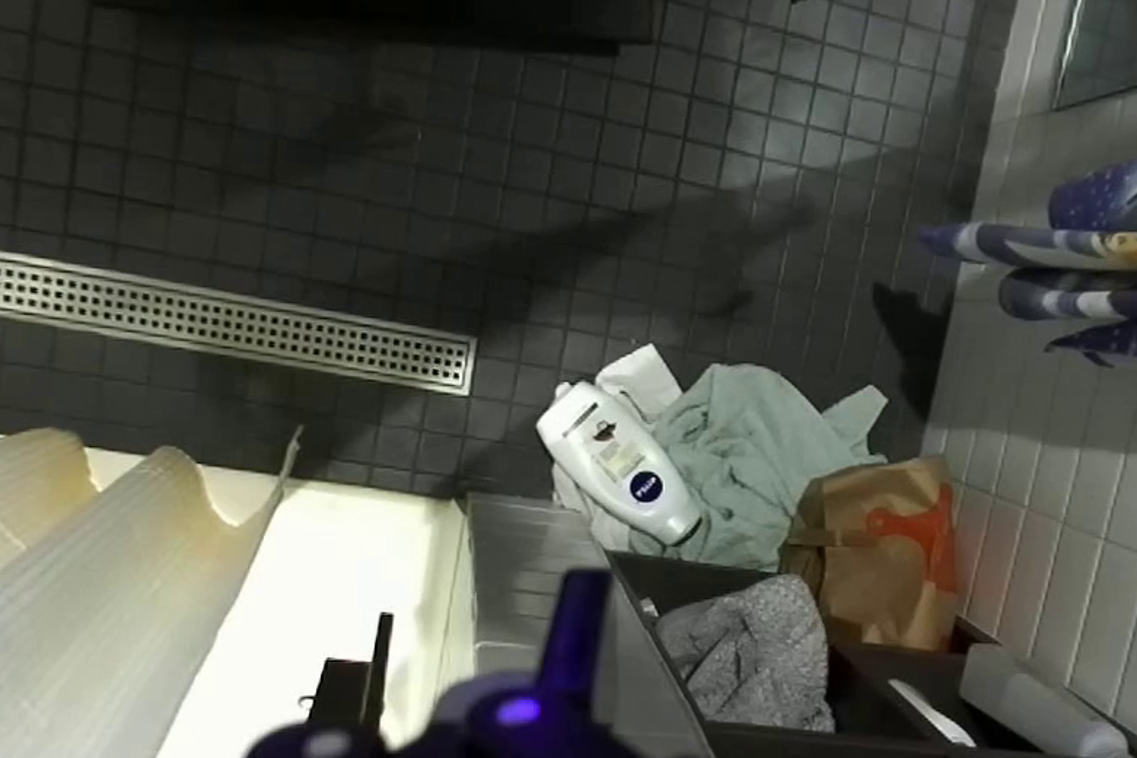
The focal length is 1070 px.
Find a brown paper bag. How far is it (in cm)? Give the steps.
Location: (865, 550)
Endpoints: (863, 467), (871, 641)
Apparent size = √((871 − 863)² + (641 − 467)²) = 174 px
True size ≈ 20.4 cm
Depth = focal length × true size ÷ apparent size = 1070 × 20.4 ÷ 174 = 125.4 cm
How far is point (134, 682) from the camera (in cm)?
74.1
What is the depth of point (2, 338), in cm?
119.1
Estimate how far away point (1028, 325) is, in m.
1.260
